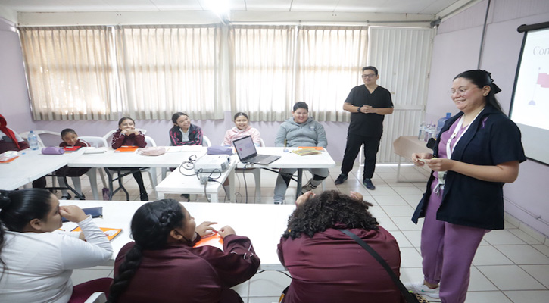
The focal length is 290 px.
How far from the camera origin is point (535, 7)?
2.72 m

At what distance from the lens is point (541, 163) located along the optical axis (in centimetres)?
267

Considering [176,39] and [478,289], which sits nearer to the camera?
[478,289]

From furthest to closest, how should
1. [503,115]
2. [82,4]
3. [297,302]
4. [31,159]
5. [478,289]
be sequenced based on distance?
1. [82,4]
2. [31,159]
3. [478,289]
4. [503,115]
5. [297,302]

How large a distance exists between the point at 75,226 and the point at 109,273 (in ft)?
2.96

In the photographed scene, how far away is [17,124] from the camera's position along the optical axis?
4652 millimetres

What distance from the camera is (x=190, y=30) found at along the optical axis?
457cm

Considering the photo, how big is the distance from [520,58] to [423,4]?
1.77 meters

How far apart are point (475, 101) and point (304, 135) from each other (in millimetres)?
2301

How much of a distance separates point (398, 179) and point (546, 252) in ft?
6.34

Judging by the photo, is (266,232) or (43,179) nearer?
(266,232)

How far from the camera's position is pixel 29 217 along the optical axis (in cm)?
117

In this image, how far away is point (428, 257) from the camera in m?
1.87

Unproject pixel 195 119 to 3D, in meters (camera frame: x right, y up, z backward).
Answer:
(-1.35, 0.55, -4.92)

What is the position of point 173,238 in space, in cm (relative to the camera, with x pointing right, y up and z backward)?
(-37, -32, -107)

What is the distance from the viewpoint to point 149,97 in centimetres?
483

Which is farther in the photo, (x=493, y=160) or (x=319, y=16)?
(x=319, y=16)

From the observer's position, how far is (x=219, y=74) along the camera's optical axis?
4.73 meters

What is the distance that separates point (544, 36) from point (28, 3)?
6.29 meters

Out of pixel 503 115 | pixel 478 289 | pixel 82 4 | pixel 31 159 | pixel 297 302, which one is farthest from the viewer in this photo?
pixel 82 4

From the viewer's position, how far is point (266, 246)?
1454 millimetres

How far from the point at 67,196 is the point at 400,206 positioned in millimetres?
3955

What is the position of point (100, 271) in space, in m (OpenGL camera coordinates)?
(-1.41, -0.97, -2.32)
